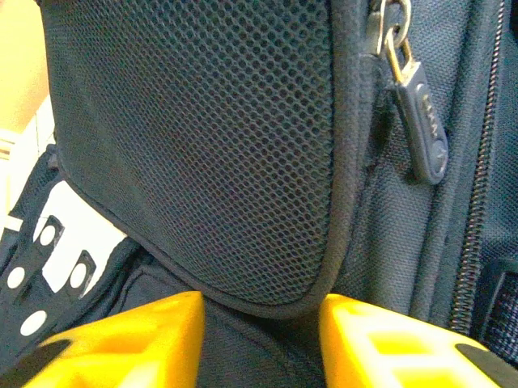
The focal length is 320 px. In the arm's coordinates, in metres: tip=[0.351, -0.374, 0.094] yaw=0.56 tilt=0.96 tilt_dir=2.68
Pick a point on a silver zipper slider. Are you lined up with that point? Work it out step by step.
Silver zipper slider: at (432, 161)
Spot straight below the gripper: (262, 312)
Gap right in the picture ≈ 0.049 m
Gap up in the picture ≈ 0.037 m
Picture right, in the arm's axes = (cos(yaw), sin(yaw)) = (cos(0.56), sin(0.56)) = (0.847, 0.531)
Picture up, in the arm's axes = (-sin(yaw), cos(yaw)) = (-0.531, 0.847)
Move = gap right · picture right + gap up · picture up = 0.049 · (0.847, 0.531) + 0.037 · (-0.531, 0.847) = (0.022, 0.057) m
New position = tip + move = (0.351, -0.374) + (0.022, 0.057) = (0.373, -0.317) m
Distance to move = √(0.022² + 0.057²) = 0.061 m
Lined up (within 0.02 m)? 0.061 ≥ 0.02, so no
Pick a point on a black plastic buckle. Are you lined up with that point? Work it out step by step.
Black plastic buckle: at (495, 271)
Spot straight below the gripper: (262, 312)
Gap right in the picture ≈ 0.057 m
Gap up in the picture ≈ 0.012 m
Picture right, in the arm's axes = (cos(yaw), sin(yaw)) = (cos(0.56), sin(0.56)) = (0.847, 0.531)
Picture up, in the arm's axes = (-sin(yaw), cos(yaw)) = (-0.531, 0.847)
Move = gap right · picture right + gap up · picture up = 0.057 · (0.847, 0.531) + 0.012 · (-0.531, 0.847) = (0.042, 0.040) m
New position = tip + move = (0.351, -0.374) + (0.042, 0.040) = (0.393, -0.334) m
Distance to move = √(0.042² + 0.040²) = 0.058 m
Lined up (within 0.02 m)? 0.058 ≥ 0.02, so no
